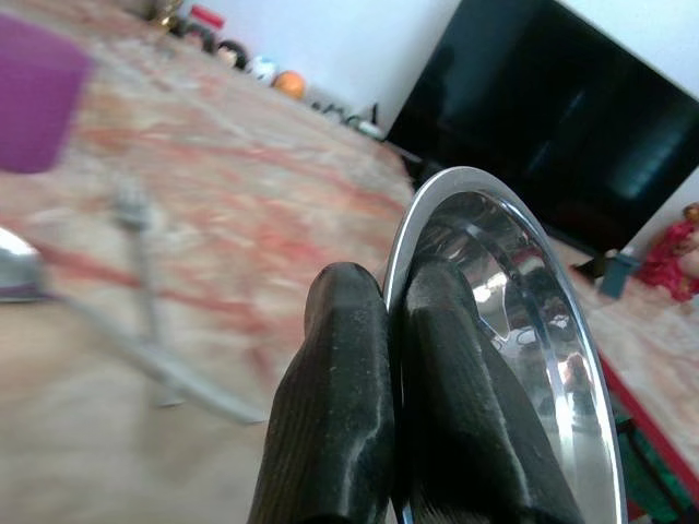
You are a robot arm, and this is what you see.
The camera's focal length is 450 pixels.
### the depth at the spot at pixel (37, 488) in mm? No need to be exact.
157

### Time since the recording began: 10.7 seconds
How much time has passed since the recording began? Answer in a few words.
10.7 seconds

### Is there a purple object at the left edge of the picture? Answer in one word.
Yes

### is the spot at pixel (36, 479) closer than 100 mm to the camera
no

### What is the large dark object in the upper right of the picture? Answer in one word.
Television

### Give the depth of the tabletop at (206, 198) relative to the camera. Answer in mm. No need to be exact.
402

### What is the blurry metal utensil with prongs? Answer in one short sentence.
It is a fork.

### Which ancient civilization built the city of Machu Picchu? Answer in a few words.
The Inca civilization

